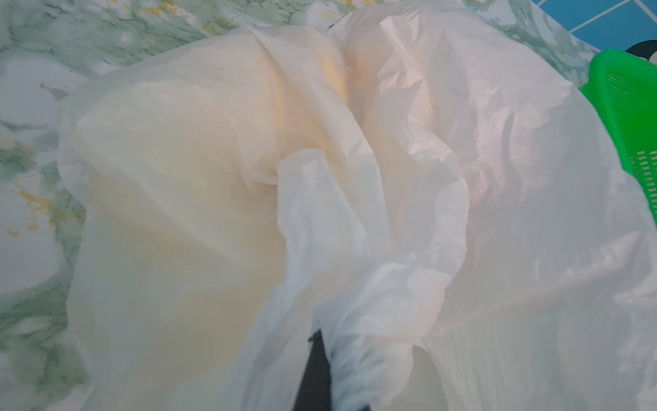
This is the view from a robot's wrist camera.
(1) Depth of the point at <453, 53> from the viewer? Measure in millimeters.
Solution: 159 millimeters
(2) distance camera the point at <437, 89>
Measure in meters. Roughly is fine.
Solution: 0.16 meters
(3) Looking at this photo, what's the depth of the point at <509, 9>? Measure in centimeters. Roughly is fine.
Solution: 41 centimeters
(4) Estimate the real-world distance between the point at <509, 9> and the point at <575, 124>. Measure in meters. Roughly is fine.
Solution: 0.36 meters
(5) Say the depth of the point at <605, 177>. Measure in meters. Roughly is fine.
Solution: 0.15 meters
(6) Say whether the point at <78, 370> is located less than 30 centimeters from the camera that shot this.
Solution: yep
